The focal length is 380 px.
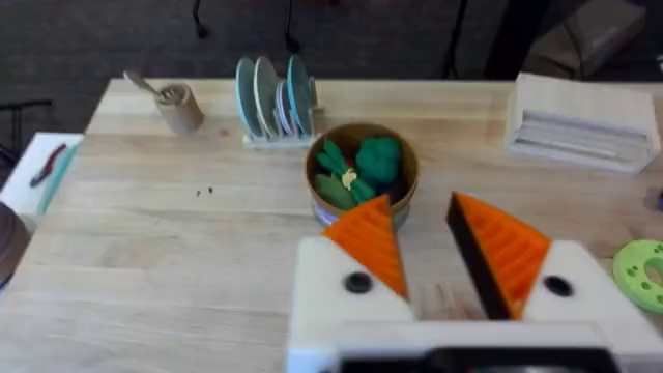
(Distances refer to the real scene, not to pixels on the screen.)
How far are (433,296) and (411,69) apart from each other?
1684mm

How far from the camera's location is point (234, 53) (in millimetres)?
2109

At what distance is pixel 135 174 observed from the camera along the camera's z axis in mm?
599

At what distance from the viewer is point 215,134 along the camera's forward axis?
631 mm

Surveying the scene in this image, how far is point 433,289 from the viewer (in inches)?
18.66

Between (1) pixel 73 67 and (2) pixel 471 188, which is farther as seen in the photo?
(1) pixel 73 67

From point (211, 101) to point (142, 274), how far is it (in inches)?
12.59

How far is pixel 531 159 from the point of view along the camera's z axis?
56.7 centimetres

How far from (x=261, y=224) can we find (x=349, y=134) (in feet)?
0.584

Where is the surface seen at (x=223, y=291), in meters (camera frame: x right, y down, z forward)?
(-0.137, 0.132, 0.490)

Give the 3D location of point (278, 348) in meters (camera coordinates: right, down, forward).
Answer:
(-0.060, 0.188, 0.449)

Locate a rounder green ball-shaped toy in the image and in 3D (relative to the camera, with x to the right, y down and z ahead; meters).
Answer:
(378,156), at (0.062, -0.041, 0.464)

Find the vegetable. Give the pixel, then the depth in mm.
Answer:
(339, 178), 492 mm

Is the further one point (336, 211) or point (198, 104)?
point (198, 104)

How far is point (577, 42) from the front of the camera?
5.908ft

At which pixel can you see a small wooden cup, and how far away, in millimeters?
[178,107], 590 millimeters

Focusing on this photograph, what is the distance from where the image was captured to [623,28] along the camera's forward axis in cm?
184.1

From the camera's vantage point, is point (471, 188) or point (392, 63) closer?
point (471, 188)

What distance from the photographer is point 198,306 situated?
0.482m

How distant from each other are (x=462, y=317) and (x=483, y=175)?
213 mm
